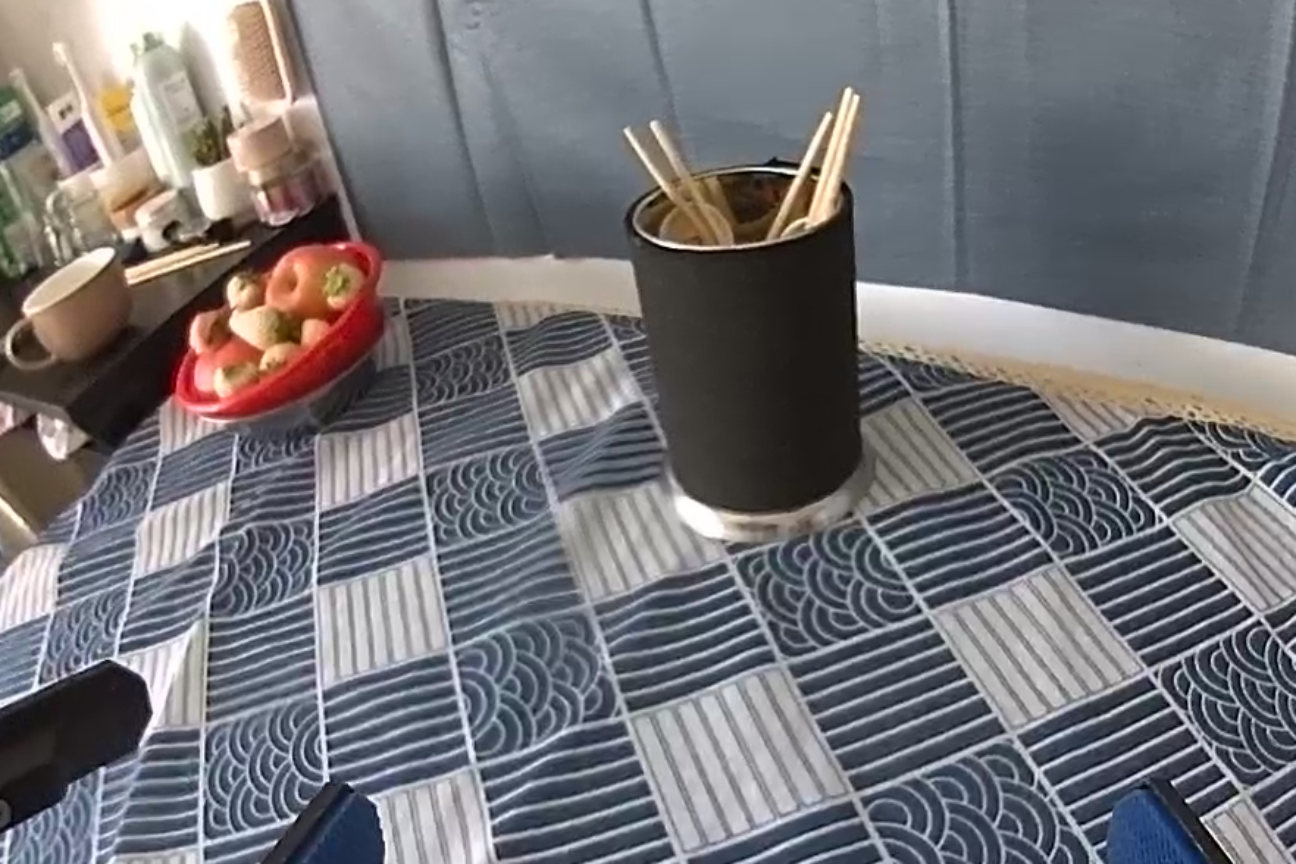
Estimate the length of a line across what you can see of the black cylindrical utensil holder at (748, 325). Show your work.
Actual size ≈ 19.2 cm
Opposite edges: (732, 171), (783, 533)
Size in the image = √((783 - 732)² + (533 - 171)²) = 366 px
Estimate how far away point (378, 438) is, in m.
0.58
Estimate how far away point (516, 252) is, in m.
0.75
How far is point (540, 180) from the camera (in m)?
0.69
